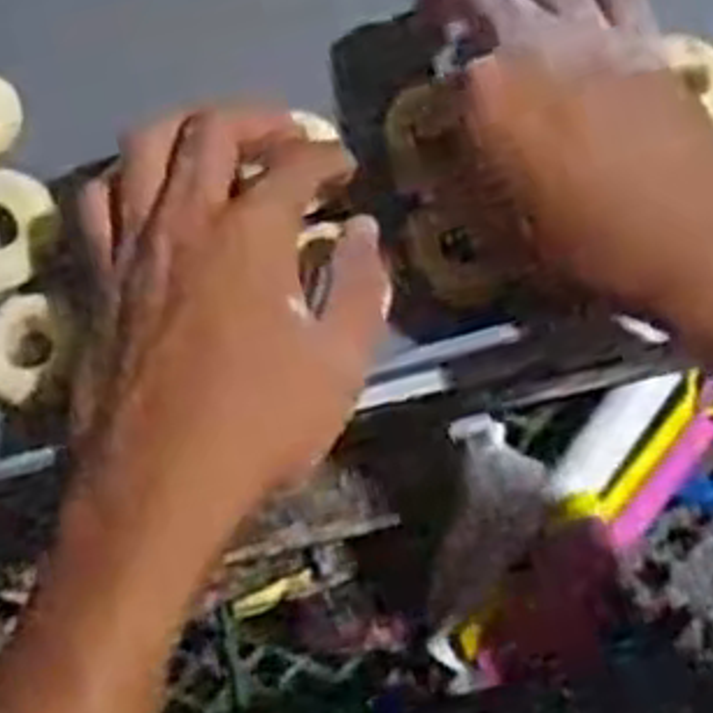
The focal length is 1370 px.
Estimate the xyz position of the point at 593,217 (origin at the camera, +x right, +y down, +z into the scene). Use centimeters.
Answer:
(7.7, -4.6, 44.7)

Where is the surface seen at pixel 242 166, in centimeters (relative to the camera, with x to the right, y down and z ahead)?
(-4.0, -6.7, 47.6)

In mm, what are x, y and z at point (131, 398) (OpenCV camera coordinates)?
(-74, 13, 452)

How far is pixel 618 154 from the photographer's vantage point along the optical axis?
44.1 cm

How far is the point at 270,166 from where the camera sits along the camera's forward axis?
487mm

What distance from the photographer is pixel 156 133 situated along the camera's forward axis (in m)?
0.479

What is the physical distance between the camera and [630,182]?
440 mm

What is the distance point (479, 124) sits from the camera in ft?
1.492

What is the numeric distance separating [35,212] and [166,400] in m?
0.123

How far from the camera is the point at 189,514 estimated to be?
44.8 centimetres

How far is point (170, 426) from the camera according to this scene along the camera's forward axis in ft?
1.474

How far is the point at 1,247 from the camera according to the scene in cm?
53.4

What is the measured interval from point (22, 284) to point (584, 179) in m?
0.224

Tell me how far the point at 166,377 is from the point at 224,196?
65 millimetres

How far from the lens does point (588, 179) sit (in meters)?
0.445
